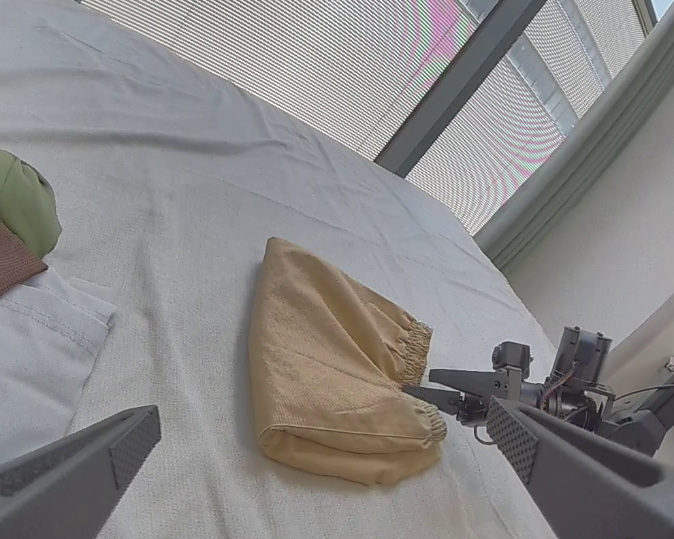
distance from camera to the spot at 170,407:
10 inches
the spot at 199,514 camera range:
8 inches
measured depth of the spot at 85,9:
26 inches
